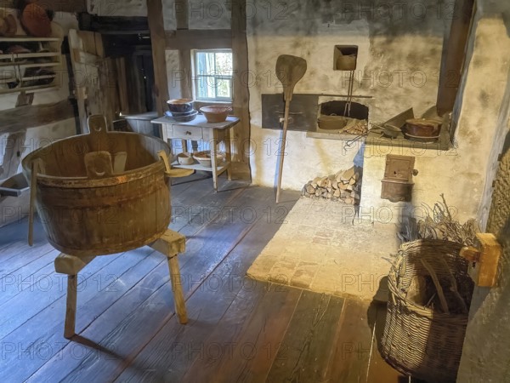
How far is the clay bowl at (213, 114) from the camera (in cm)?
413.7
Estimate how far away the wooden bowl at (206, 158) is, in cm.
441.0
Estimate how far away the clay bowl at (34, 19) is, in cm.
375.2
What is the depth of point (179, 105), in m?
4.180
